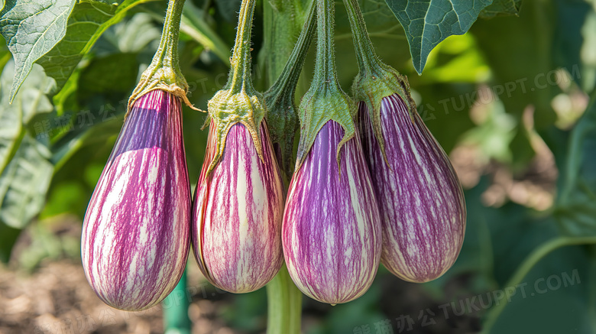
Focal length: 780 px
Where along the depth axis is the striped purple eggplant at pixel x=140, y=209, counting from the camera in mm?
Answer:
About 521 millimeters
What's the depth of pixel x=445, y=27 in this frame in mm?
Answer:
About 544 millimeters
Not the pixel distance, the real one: how far is pixel x=127, y=234 from the striped purple eggplant at pixel x=140, y=209 in mm?
Answer:
About 18 millimeters
Please determine how far apart pixel x=170, y=191 and pixel x=445, y=27 are. Give it in mm.
Answer:
About 221 millimeters
Pixel x=127, y=234 is how far from the camera in mm?
Answer:
About 519 millimeters
i need the depth for pixel x=208, y=221
Give it in mm.
Answer:
About 533 millimeters
